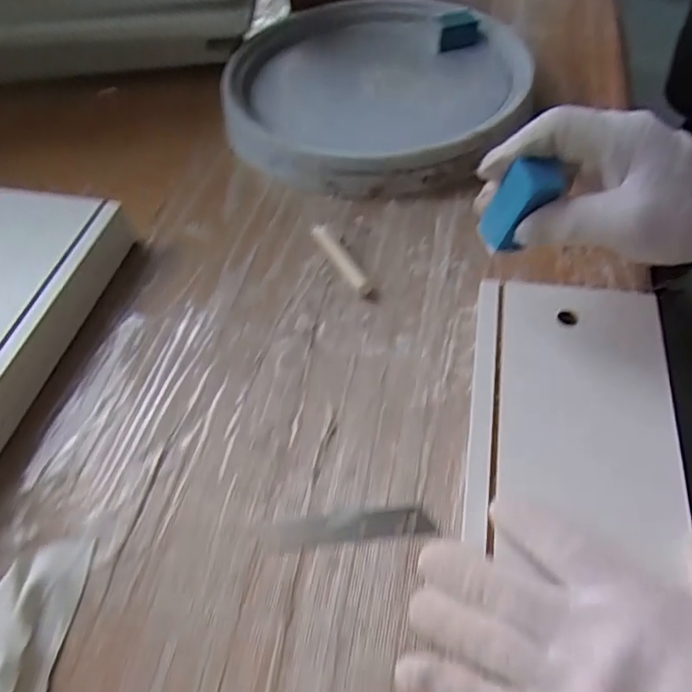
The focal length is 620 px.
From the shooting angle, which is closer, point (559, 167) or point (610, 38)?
point (559, 167)

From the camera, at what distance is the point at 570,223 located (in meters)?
0.344

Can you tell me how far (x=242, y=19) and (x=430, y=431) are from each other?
490 millimetres

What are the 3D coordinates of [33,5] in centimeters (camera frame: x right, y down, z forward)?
(-34.9, -38.0, 69.0)

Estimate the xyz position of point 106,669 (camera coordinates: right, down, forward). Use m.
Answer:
(-0.120, 0.162, 0.309)

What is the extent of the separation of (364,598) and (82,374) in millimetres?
256

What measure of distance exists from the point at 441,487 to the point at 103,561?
198 millimetres

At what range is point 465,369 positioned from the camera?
1.375 feet

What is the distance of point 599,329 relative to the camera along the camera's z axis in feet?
1.379

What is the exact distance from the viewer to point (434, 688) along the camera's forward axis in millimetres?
280

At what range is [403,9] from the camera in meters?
0.723

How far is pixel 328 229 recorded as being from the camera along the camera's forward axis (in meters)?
0.498

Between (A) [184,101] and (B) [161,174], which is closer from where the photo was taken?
(A) [184,101]

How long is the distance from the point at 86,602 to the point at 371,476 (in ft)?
0.561

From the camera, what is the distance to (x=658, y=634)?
252 millimetres

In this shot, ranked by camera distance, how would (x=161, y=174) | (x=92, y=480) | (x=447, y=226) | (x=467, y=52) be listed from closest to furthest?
(x=92, y=480), (x=447, y=226), (x=467, y=52), (x=161, y=174)

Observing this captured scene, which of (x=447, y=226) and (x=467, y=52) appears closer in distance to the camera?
(x=447, y=226)

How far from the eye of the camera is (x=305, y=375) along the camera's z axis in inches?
16.72

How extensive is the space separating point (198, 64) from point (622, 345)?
581 mm

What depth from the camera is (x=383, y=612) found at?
323mm

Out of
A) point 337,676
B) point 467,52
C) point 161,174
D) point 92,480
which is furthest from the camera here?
point 161,174

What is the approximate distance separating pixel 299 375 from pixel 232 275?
104 millimetres

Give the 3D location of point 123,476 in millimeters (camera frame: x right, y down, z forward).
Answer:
(-138, 81, 384)
